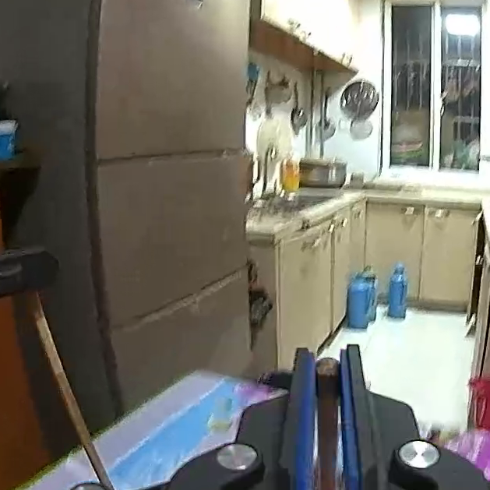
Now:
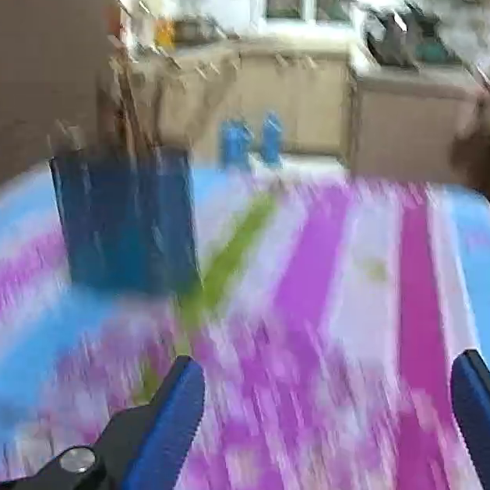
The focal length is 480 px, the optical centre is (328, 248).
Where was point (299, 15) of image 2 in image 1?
[424, 160]
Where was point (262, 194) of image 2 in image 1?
hidden
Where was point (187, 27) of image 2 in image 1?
[314, 170]
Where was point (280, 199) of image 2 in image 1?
hidden
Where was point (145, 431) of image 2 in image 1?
on the gripper
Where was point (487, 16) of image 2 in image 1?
out of view
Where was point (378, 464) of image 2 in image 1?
out of view
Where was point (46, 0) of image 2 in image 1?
[177, 173]
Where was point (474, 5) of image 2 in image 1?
out of view
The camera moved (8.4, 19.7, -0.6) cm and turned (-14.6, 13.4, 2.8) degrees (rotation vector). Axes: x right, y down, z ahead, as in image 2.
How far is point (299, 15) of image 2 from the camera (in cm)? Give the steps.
Same point in image 1: (424, 160)
Lens distortion: too large to triangulate
Estimated depth ≈ 336.6 cm
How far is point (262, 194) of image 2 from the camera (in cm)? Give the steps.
Same point in image 1: hidden, so can't triangulate
Estimated depth ≈ 68.1 cm
